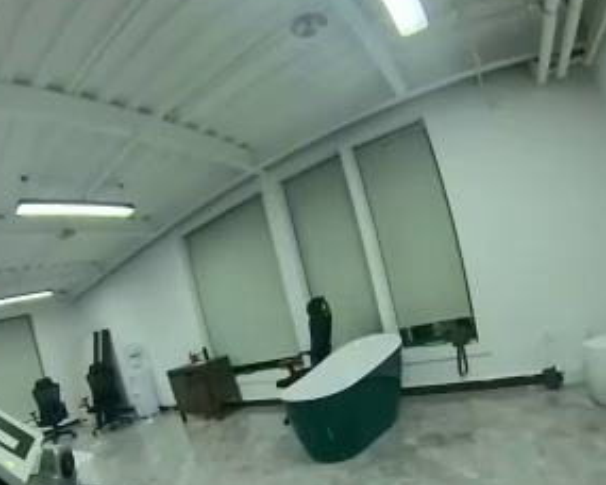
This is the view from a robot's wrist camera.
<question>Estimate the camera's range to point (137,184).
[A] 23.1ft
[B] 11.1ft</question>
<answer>B</answer>
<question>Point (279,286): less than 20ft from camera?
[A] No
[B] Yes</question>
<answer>B</answer>
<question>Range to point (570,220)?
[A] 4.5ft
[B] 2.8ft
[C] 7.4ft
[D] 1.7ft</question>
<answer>C</answer>
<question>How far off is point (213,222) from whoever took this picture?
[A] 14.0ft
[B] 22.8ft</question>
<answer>A</answer>
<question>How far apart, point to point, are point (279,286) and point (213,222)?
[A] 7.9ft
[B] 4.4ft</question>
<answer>B</answer>
